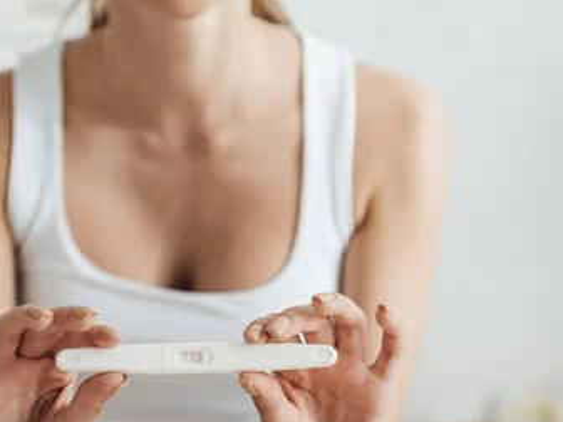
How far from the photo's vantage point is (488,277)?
2.88 metres

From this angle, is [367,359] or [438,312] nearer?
[367,359]

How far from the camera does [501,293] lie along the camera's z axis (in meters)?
2.88

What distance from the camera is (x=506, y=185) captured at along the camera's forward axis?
9.45 feet

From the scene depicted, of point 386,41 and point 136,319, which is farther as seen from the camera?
point 386,41

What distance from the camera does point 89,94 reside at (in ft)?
3.89

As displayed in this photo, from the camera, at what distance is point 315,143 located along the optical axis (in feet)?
3.81

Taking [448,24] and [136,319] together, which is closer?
[136,319]

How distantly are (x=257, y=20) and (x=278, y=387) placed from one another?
0.47 m

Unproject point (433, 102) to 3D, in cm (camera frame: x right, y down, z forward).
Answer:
(14, -10, 119)

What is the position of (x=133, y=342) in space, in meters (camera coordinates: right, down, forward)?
(-0.13, 0.11, 1.08)

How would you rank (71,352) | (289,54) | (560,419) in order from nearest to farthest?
(71,352) → (289,54) → (560,419)

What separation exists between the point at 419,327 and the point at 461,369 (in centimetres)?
177

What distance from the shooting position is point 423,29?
286cm

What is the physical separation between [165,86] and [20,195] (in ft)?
0.54

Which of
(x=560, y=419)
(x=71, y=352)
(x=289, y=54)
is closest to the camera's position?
(x=71, y=352)

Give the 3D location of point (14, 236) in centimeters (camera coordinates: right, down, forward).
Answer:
(-24, 2, 113)

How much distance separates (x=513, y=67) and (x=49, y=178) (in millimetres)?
1919

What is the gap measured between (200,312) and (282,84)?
246 millimetres

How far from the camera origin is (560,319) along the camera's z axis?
2888 mm

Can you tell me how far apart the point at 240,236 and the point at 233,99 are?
0.13 meters

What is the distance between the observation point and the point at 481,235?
288 centimetres

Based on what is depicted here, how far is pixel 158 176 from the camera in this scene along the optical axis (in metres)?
1.17
